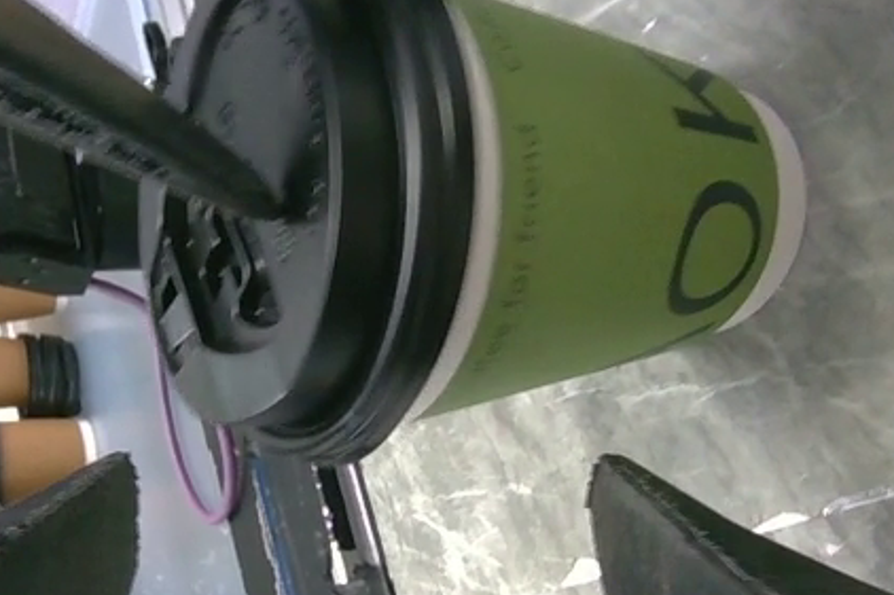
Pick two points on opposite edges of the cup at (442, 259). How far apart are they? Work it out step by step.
True size: about 8.0 cm
Edge pixels: (359, 456), (545, 17)
Apparent size = sqrt((545 - 359)^2 + (456 - 17)^2) = 477 px
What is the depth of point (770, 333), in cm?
19.0
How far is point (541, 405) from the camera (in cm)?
25.9
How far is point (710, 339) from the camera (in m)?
0.20
